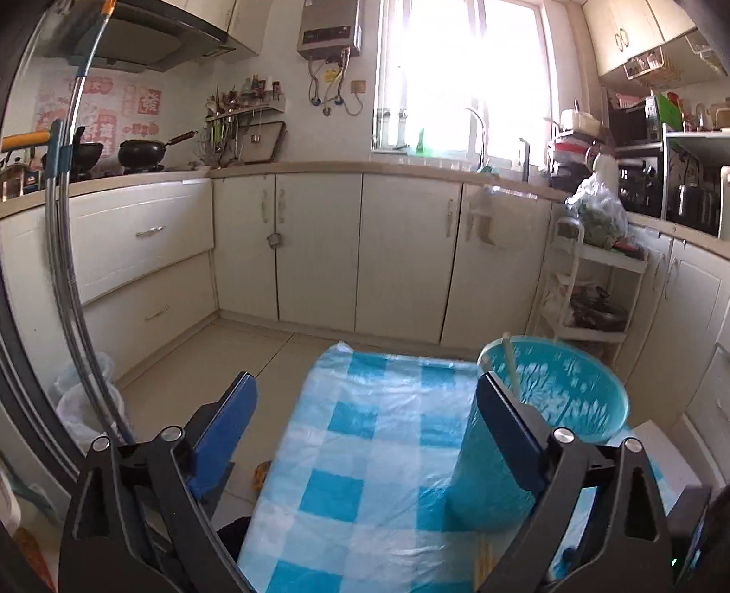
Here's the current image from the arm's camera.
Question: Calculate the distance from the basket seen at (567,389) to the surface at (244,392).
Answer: ~261mm

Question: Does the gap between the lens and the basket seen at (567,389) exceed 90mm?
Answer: Yes.

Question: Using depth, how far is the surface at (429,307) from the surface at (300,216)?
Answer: Roughly 631mm.

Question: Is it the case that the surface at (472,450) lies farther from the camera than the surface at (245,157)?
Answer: No.

